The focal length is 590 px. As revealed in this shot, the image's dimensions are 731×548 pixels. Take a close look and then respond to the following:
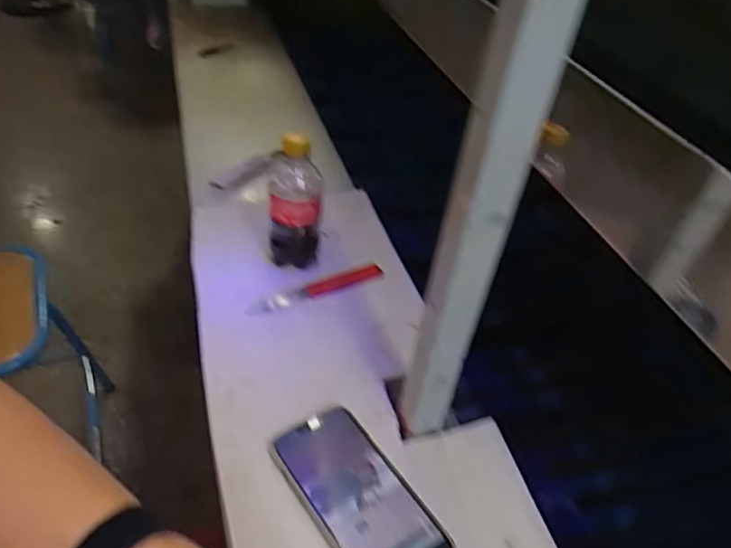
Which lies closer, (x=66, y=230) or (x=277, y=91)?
(x=277, y=91)

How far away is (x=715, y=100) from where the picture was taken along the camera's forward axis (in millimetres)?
410

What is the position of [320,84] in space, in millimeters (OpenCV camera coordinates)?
(-94, -386, 1202)

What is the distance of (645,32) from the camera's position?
1.188 feet

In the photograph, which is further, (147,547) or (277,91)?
(277,91)

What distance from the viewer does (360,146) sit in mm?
1224

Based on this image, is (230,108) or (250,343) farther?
(230,108)

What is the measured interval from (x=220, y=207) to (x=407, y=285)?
286mm

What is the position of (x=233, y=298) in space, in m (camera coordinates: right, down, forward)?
(-0.147, 0.028, 0.639)

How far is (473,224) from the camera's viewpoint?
0.384m

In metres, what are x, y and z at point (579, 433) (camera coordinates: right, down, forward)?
(0.228, 0.172, 0.645)

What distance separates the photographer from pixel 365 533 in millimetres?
450

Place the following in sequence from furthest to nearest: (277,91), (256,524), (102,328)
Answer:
1. (102,328)
2. (277,91)
3. (256,524)

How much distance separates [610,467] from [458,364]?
0.864 ft

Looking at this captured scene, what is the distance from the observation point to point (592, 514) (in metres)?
0.575

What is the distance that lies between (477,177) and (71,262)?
5.157ft

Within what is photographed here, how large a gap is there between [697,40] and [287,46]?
923 mm

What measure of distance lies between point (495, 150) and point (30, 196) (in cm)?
198.9

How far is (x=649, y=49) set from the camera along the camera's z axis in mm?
374

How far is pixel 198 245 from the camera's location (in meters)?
0.721

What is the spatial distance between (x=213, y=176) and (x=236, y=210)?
82 millimetres

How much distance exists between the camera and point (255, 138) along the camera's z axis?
1243 millimetres

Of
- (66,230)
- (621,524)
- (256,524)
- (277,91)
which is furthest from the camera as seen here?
(66,230)
